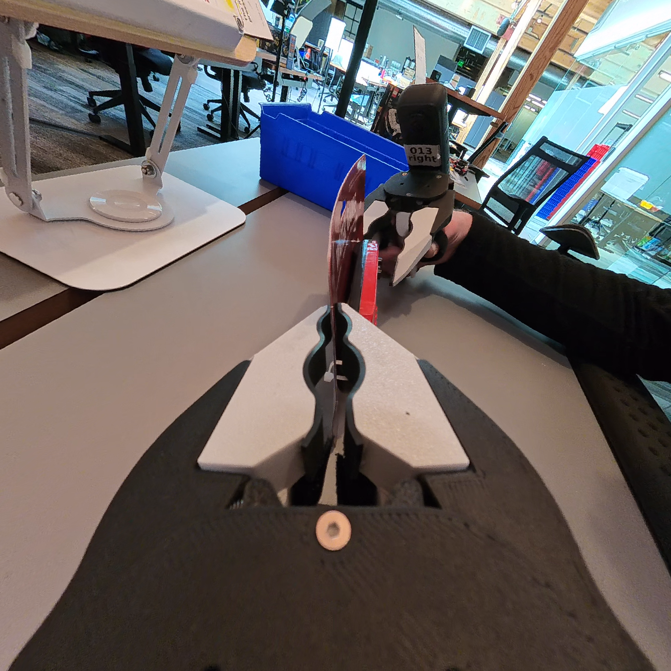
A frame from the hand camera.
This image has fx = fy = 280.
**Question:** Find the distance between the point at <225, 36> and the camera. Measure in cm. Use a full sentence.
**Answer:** From where the picture was taken, the point at <225, 36> is about 25.0 centimetres away.

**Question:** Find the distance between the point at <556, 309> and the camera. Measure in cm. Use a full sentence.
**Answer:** From where the picture was taken, the point at <556, 309> is about 37.8 centimetres away.

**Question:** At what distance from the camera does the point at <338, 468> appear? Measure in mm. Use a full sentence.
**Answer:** The camera sees the point at <338, 468> at a depth of 192 millimetres.

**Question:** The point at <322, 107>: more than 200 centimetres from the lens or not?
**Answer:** yes

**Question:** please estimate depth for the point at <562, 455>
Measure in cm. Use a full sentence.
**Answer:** Seen from the camera, the point at <562, 455> lies at a depth of 27.1 centimetres.

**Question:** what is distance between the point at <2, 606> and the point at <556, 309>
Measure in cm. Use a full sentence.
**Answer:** The point at <556, 309> lies at a distance from the point at <2, 606> of about 52.5 centimetres.

